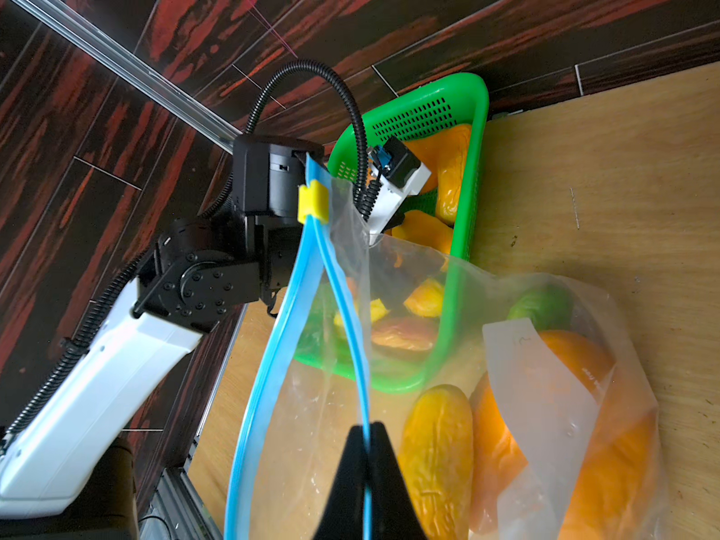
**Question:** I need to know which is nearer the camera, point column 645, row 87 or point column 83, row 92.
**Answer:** Point column 645, row 87.

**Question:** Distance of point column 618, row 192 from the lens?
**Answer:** 31.3 cm.

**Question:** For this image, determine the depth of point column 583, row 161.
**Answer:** 34.5 cm.

